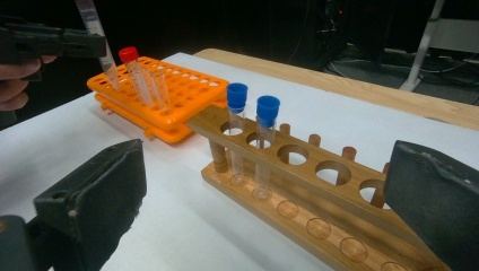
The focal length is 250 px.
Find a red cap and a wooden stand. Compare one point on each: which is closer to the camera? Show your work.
Red cap: pixel (129, 53), depth: about 28.9 cm
Wooden stand: pixel (351, 232), depth: about 20.1 cm
Depths: 20.1 < 28.9
Closer to the camera: wooden stand
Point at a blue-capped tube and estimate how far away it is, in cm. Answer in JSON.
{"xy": [268, 102], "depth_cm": 17.4}
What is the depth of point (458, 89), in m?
1.42
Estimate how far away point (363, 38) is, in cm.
168.0
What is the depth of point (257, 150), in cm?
18.6
